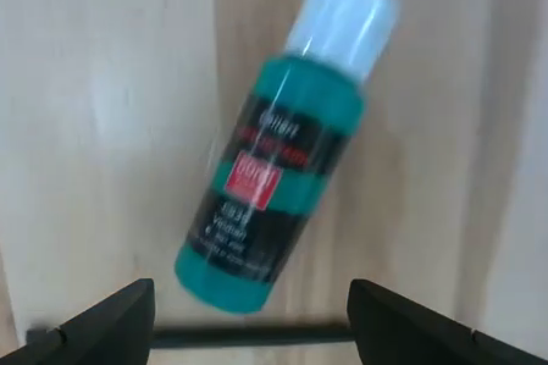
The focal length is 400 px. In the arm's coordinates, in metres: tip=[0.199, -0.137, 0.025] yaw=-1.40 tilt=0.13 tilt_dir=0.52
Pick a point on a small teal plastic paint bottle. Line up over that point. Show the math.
Small teal plastic paint bottle: at (271, 198)
Spot straight below the gripper: (260, 278)
Offset right in the image ≈ 0.003 m
Offset up in the image ≈ 0.024 m
Image right, in the arm's axes = (cos(yaw), sin(yaw)) = (cos(-1.40), sin(-1.40)) = (0.170, -0.985)
Image up, in the arm's axes = (-sin(yaw), cos(yaw)) = (0.985, 0.170)
Move = offset right × image right + offset up × image up = 0.003 × (0.170, -0.985) + 0.024 × (0.985, 0.170) = (0.024, 0.001) m
Goal = tip + move = (0.199, -0.137) + (0.024, 0.001) = (0.223, -0.136) m
Length of the move = √(0.024² + 0.001²) = 0.024 m
Lined up to begin with (within 0.02 m)? 0.024 ≥ 0.02, so no
